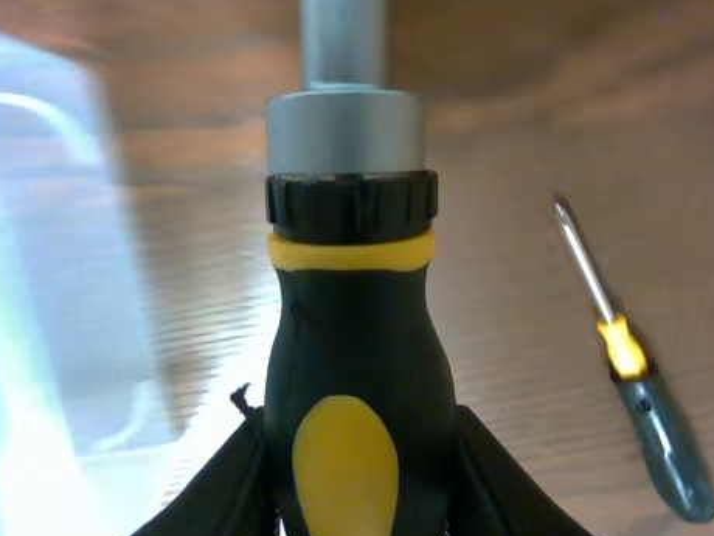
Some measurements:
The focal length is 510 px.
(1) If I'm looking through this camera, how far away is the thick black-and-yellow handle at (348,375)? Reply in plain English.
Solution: Close to 7.6 cm.
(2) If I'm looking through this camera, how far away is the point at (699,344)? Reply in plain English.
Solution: Close to 20.5 cm.
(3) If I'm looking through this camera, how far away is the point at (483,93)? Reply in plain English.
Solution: Close to 17.8 cm.
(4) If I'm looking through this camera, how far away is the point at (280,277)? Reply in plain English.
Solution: Close to 8.0 cm.
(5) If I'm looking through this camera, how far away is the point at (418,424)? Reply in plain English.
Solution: Close to 7.9 cm.
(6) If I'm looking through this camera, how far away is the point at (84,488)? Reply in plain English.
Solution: Close to 21.8 cm.
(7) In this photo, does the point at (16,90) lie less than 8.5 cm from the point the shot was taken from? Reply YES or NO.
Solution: NO
